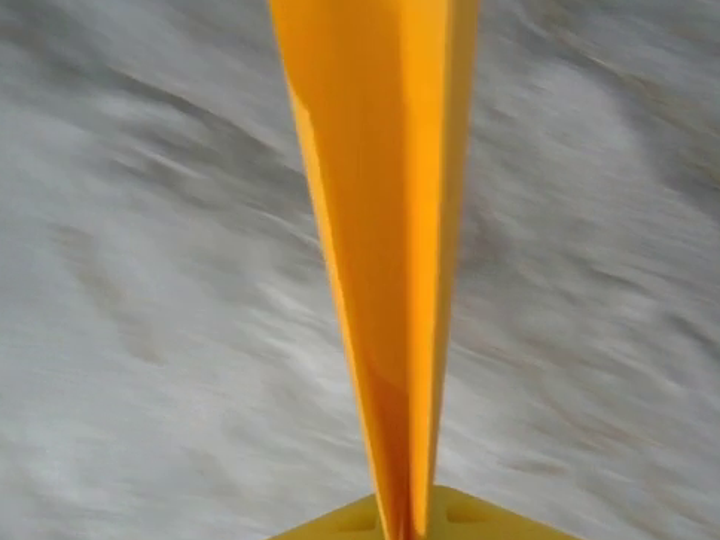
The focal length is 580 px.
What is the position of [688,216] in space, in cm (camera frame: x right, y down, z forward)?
(16.6, -2.7, 28.2)

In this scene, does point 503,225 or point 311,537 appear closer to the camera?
point 311,537

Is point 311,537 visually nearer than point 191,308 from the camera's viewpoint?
Yes

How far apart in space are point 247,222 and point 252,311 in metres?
0.06

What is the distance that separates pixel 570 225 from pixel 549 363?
0.245 ft

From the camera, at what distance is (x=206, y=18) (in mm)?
428

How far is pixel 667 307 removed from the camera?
0.27 m

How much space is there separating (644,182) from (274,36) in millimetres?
258

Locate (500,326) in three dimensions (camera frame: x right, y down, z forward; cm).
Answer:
(7.2, 2.9, 29.2)

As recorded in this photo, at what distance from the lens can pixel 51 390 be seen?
36.1cm

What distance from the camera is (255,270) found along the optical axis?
0.35m

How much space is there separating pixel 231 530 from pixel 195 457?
0.145 feet

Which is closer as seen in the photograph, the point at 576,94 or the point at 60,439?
the point at 576,94

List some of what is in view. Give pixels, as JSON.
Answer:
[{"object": "paper", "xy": [381, 164]}]

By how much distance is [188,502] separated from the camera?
311 mm

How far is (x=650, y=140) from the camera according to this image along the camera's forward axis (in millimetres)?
301

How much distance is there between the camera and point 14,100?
1.505ft

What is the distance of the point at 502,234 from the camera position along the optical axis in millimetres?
309
